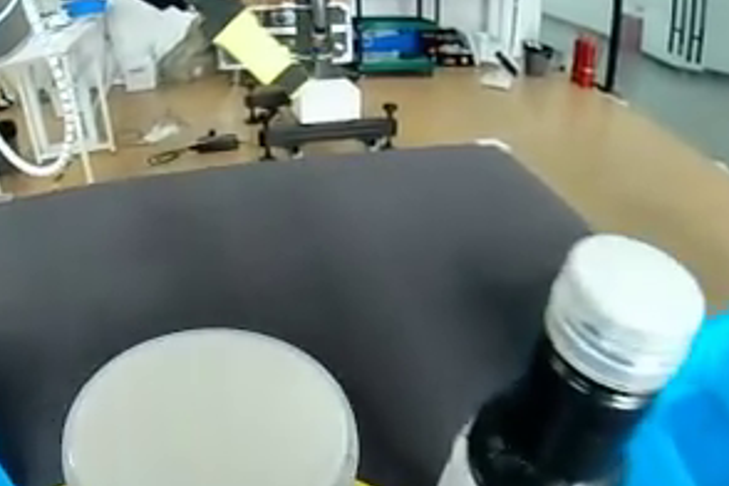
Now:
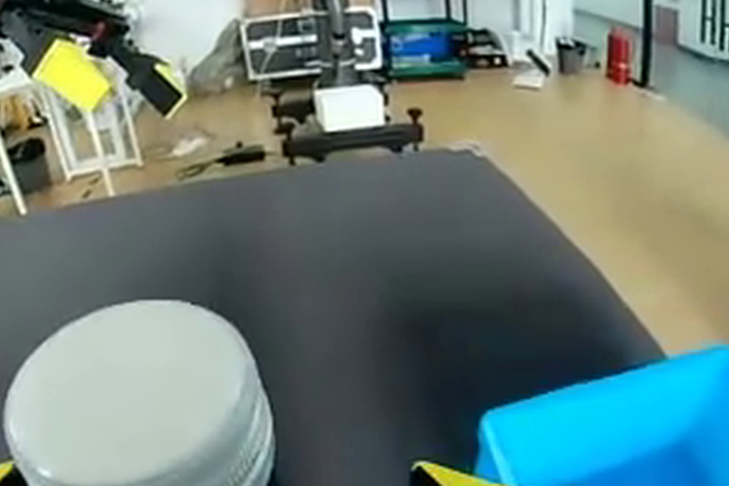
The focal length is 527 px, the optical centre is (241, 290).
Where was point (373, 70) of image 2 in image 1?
[344, 64]
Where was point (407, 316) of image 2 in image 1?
[483, 292]
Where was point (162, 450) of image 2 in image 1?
[673, 325]
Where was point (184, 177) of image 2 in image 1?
[158, 163]
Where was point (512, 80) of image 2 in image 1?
[479, 79]
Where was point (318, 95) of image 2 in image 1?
[295, 87]
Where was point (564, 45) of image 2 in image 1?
[531, 48]
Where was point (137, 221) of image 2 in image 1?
[199, 200]
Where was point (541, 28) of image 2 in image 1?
[510, 30]
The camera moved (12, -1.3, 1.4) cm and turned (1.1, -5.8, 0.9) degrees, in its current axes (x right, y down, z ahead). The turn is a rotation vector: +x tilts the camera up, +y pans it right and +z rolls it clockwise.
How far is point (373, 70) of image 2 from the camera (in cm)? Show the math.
Same point in image 1: (344, 64)
Lens distortion: too large to triangulate
Depth ≈ 330.3 cm
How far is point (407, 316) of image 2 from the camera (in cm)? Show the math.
Same point in image 1: (483, 292)
Lens distortion: too large to triangulate
Depth ≈ 36.9 cm
